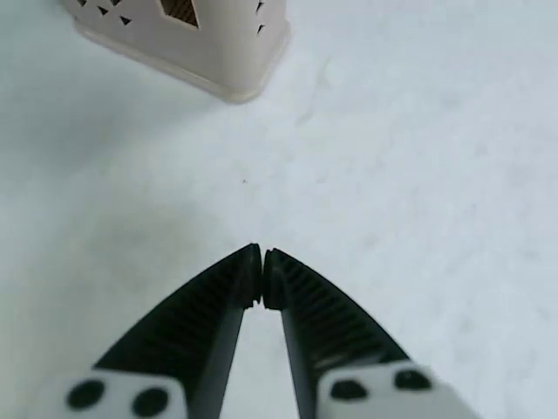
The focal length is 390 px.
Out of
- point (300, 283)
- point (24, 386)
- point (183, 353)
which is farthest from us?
point (24, 386)

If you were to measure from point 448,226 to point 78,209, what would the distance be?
225 millimetres

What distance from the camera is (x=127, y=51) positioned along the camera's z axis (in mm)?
268

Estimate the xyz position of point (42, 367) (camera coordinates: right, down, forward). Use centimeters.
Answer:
(-12.7, 8.9, 21.8)

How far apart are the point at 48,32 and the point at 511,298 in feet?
1.157

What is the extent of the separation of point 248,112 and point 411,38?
0.126 metres

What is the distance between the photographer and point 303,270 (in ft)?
0.407

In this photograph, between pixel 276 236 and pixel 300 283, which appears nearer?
pixel 300 283

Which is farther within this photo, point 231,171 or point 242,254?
point 231,171

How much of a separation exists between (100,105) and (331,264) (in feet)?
0.602

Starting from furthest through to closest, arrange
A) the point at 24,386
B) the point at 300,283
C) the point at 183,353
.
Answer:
1. the point at 24,386
2. the point at 300,283
3. the point at 183,353

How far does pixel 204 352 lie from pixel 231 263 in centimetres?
4.0

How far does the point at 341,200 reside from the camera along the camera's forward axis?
0.798 ft

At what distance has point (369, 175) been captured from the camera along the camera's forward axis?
248 millimetres

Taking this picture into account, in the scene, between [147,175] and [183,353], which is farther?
[147,175]

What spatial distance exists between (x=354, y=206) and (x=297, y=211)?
35 mm

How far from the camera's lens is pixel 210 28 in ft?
0.672

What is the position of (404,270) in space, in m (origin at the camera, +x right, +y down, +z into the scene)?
(0.076, 0.038, 0.232)

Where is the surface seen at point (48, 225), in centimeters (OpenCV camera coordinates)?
(-13.6, 1.2, 24.0)

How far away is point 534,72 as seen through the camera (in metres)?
0.269

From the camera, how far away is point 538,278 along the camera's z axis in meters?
0.230

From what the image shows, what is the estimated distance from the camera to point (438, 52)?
0.273 metres

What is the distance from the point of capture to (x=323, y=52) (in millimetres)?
273
